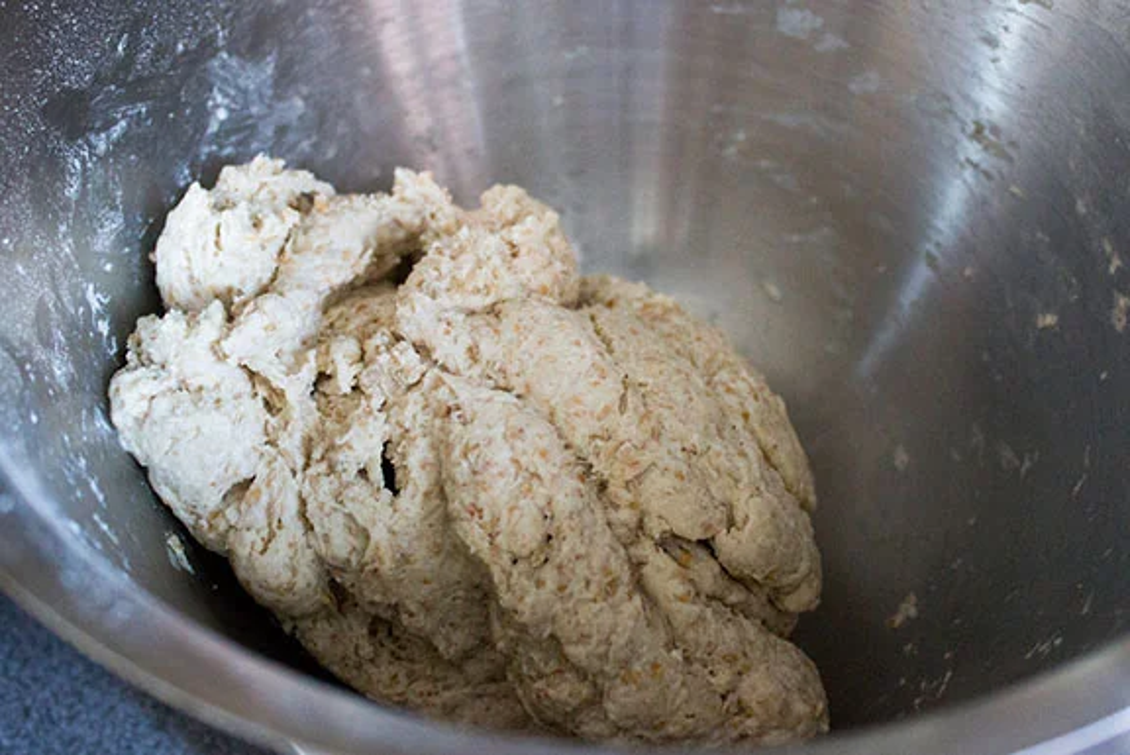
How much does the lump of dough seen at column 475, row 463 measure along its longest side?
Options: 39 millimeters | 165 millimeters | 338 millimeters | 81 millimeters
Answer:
165 millimeters
